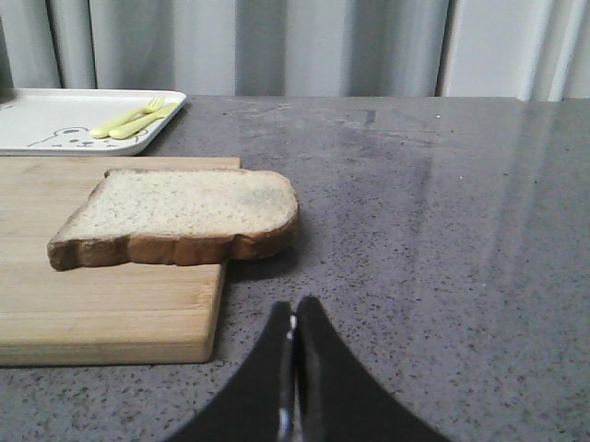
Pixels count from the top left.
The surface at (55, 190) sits 0.350 m from the camera.
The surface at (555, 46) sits 0.678 m from the camera.
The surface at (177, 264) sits 0.257 m from the camera.
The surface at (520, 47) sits 0.694 m from the camera.
